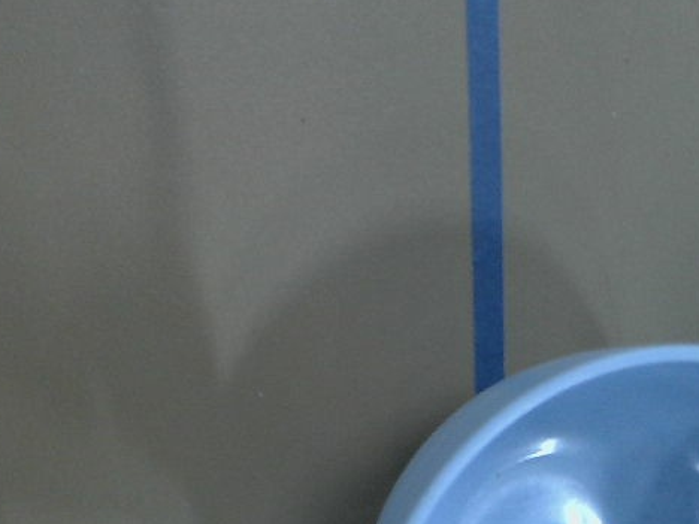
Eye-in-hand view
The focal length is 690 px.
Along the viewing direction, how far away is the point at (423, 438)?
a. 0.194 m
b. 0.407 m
a.
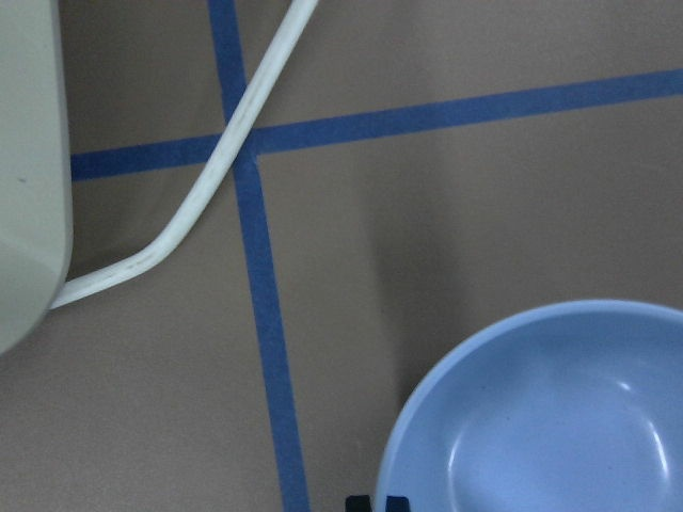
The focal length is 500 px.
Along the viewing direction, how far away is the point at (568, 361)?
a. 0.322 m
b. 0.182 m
b.
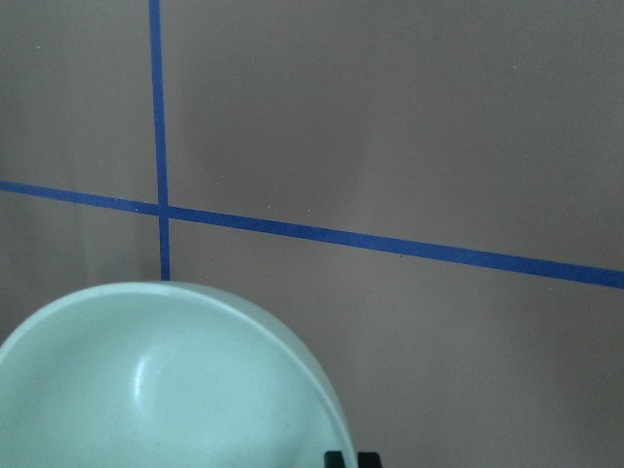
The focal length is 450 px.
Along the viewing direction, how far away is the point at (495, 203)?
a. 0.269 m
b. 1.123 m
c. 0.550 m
a.
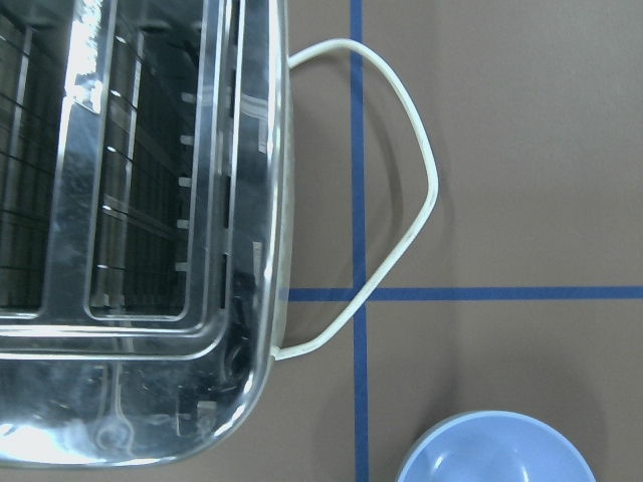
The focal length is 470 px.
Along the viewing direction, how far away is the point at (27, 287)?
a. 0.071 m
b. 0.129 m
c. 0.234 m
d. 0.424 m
c.
